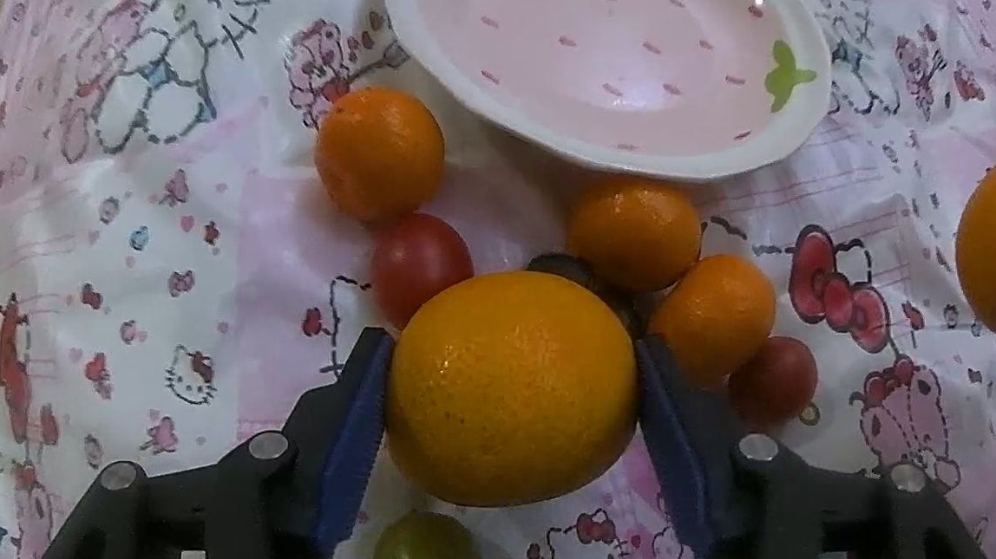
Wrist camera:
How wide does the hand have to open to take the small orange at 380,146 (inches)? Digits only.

1.6

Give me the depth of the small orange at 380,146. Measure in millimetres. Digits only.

157

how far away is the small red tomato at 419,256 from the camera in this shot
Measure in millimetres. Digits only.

156

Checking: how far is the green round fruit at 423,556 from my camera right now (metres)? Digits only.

0.116

